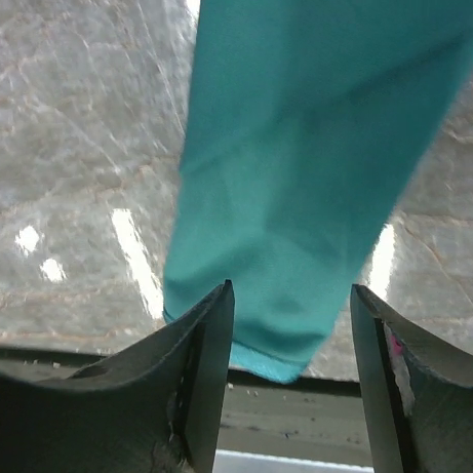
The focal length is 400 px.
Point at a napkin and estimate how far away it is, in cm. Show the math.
Pixel: (309, 145)
Opposite edges: (191, 77), (400, 193)
Size in pixels = √((400 − 191)² + (193 − 77)²) = 239 px
Real size ≈ 9.0 cm
Depth = focal length × real size / size in pixels = 400 × 9.0 / 239 = 15.1 cm
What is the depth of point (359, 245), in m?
0.172
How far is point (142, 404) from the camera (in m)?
0.061
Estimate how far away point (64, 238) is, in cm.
20.6
